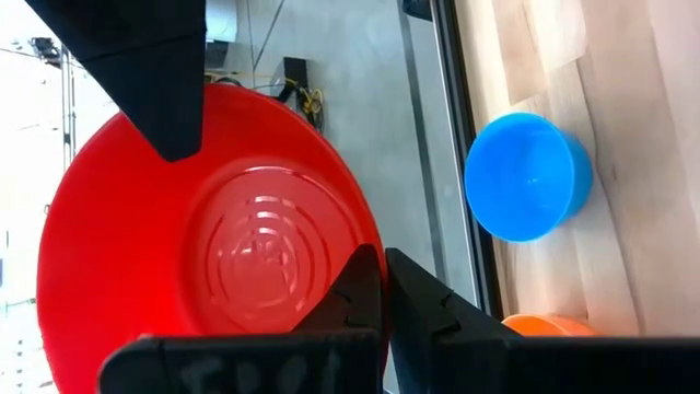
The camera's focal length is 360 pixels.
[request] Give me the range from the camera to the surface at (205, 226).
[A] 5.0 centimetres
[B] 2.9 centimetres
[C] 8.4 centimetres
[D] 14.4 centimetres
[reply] [D]
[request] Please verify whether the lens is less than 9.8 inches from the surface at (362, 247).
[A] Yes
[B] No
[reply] [A]
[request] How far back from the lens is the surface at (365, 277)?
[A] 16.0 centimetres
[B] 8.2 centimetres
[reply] [B]
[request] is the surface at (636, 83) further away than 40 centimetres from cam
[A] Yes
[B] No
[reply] [B]
